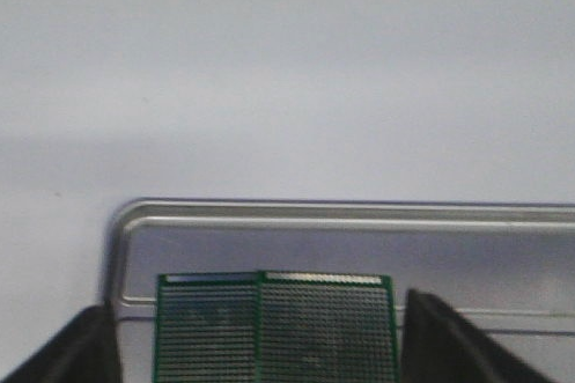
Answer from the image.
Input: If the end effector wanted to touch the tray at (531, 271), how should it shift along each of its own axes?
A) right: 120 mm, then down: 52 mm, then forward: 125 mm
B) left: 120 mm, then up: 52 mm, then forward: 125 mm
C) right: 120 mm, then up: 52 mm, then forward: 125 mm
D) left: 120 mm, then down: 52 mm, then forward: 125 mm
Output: A
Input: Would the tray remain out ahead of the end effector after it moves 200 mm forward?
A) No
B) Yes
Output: A
